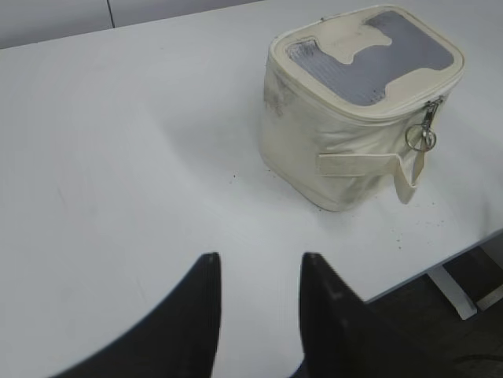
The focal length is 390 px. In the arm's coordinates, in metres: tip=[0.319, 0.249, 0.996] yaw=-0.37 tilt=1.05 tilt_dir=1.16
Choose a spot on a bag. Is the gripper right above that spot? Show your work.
Bag: at (358, 82)
Spot straight below the gripper: below the picture
Offset right in the picture ≈ 0.099 m
Offset up in the picture ≈ 0.240 m
Picture right, in the arm's axes = (cos(yaw), sin(yaw)) = (cos(-0.37), sin(-0.37)) = (0.932, -0.362)
Picture up, in the arm's axes = (-sin(yaw), cos(yaw)) = (0.362, 0.932)
Move = offset right · picture right + offset up · picture up = 0.099 · (0.932, -0.362) + 0.240 · (0.362, 0.932) = (0.179, 0.188) m
Goal = tip + move = (0.319, 0.249) + (0.179, 0.188) = (0.498, 0.437) m
Distance to move = √(0.179² + 0.188²) = 0.260 m
Lined up (within 0.02 m)? 0.260 ≥ 0.02, so no
